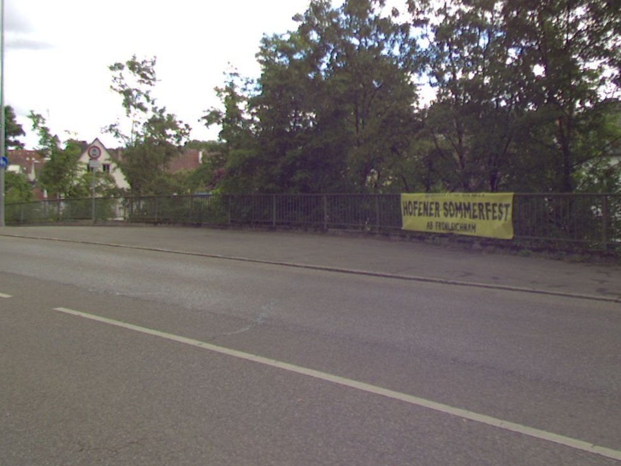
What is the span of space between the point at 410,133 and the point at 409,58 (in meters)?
4.27

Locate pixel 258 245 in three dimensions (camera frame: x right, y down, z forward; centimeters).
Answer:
(-132, 29, 1668)

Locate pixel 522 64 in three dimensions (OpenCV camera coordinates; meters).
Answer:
(6.31, -4.86, 18.42)

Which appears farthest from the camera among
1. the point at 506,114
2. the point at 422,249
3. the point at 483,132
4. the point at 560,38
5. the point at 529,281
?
the point at 506,114

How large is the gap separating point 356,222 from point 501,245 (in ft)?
28.6

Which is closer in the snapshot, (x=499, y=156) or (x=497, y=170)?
(x=497, y=170)

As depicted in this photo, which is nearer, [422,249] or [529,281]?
[529,281]

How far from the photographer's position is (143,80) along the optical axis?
33145mm

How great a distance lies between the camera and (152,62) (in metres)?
33.1

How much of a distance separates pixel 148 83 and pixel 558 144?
22.6m

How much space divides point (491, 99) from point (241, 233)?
30.4 feet

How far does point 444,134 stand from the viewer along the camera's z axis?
17.1 m

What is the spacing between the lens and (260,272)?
11.6m

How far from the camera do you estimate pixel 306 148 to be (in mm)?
20914

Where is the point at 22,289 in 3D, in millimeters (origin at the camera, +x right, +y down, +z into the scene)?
(-4374, 814, 10142)

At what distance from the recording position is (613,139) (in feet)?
57.5

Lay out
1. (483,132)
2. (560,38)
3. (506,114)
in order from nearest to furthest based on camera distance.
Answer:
(560,38) → (483,132) → (506,114)

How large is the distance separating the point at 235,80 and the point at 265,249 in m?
12.6

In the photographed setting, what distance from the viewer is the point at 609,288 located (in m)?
8.63

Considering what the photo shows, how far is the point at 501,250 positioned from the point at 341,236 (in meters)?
6.22

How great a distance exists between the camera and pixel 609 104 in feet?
53.0

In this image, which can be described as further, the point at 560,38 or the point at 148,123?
the point at 148,123

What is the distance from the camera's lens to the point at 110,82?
108 feet
